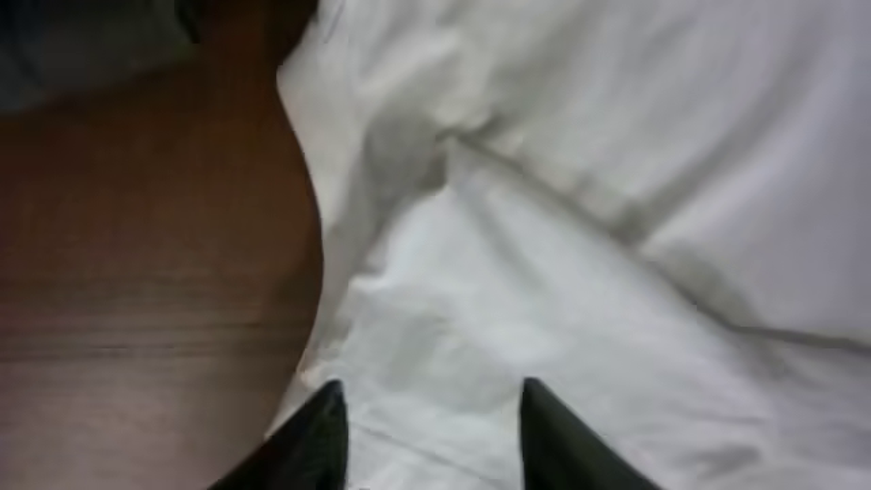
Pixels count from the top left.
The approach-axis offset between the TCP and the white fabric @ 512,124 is 92mm.
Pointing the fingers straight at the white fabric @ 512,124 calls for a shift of 28mm right and 41mm up.
